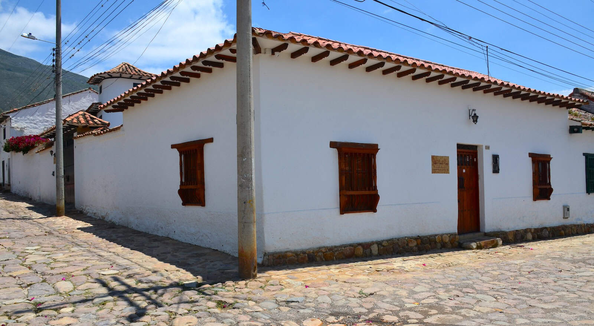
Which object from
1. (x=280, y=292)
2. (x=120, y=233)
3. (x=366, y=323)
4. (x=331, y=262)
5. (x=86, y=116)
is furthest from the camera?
(x=86, y=116)

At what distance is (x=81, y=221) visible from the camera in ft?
37.3

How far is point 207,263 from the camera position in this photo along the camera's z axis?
6438 mm

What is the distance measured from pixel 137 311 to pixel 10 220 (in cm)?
959

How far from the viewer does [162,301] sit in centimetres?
462

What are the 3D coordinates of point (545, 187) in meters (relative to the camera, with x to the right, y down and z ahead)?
(6.32, 0.63, 10.61)

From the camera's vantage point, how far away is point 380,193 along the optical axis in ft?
24.9

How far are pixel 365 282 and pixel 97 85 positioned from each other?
71.8ft

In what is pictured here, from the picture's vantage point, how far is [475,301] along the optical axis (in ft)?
15.9

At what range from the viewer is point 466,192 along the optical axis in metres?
9.38

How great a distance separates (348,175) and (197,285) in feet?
10.7

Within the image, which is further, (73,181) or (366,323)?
(73,181)

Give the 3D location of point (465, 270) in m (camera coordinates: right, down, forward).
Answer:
(2.67, 1.70, 6.61)

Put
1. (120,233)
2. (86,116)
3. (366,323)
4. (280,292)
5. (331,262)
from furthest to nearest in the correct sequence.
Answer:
1. (86,116)
2. (120,233)
3. (331,262)
4. (280,292)
5. (366,323)

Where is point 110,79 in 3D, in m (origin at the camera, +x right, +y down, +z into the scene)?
(-9.05, -4.07, 20.23)

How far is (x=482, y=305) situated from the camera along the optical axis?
15.4 feet

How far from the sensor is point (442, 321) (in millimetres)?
4145

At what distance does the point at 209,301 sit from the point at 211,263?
1.77 meters

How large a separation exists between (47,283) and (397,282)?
4.49m

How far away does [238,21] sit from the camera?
549 cm

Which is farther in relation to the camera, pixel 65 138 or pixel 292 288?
pixel 65 138

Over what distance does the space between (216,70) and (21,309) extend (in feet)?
14.9

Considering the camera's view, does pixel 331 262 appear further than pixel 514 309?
Yes
